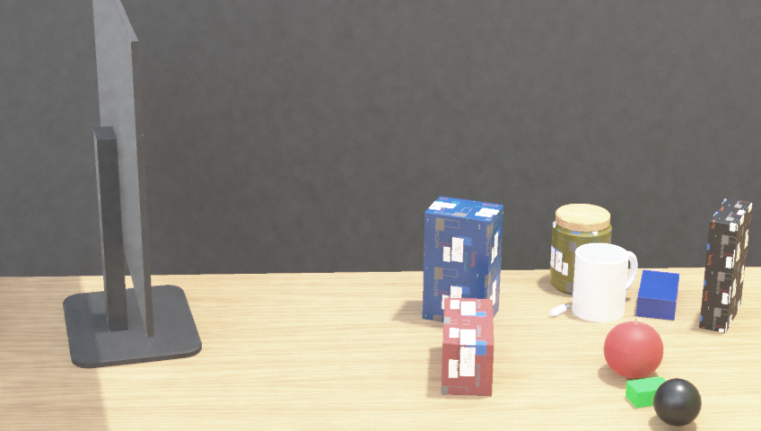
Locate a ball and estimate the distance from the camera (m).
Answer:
(677, 402), 1.689 m

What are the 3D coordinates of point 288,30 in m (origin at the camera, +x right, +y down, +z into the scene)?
(-0.145, -0.291, 2.256)

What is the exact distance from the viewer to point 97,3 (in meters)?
1.97

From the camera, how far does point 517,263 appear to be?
242.6 cm

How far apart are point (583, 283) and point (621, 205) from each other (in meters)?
0.45

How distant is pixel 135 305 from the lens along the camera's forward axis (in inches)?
78.62

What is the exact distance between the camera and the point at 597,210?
206.7 centimetres

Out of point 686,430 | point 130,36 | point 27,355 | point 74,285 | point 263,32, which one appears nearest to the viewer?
point 130,36

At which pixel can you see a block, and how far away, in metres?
[658,294], 1.999 metres

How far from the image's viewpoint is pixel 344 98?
2.30m

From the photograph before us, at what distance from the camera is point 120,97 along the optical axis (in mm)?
1724

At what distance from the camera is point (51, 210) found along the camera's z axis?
7.691 ft

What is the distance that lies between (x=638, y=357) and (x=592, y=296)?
0.640 feet

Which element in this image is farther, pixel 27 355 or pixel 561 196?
pixel 561 196

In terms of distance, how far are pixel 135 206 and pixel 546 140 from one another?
89.9 cm

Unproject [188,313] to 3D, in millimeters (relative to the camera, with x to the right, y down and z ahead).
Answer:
(-264, 135, 1974)

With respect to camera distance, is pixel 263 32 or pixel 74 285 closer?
pixel 74 285

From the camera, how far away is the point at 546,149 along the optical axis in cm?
235.3

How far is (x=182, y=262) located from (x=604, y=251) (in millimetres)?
744
